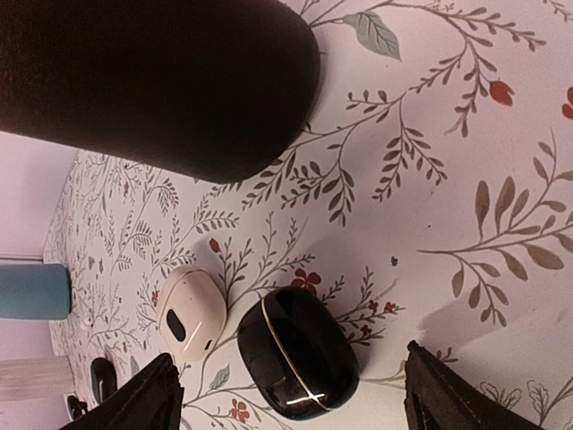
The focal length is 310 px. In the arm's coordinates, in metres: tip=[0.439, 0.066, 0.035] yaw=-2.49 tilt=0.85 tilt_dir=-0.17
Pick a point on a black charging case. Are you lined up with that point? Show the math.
Black charging case: at (297, 354)
Going straight down, the gripper lands at: (300, 365)
Error right in the image ≈ -0.002 m
Error up in the image ≈ 0.004 m
Image right, in the arm's axes = (cos(yaw), sin(yaw)) = (cos(-2.49), sin(-2.49)) = (-0.795, -0.606)
Image up, in the arm's axes = (-sin(yaw), cos(yaw)) = (0.606, -0.795)
Move = error right · image right + error up · image up = -0.002 · (-0.795, -0.606) + 0.004 · (0.606, -0.795) = (0.004, -0.002) m
Target = tip + move = (0.439, 0.066) + (0.004, -0.002) = (0.443, 0.064) m
Length of the move = √(0.004² + (-0.002)²) = 0.004 m
Lined up (within 0.02 m)? 0.004 < 0.02, so yes
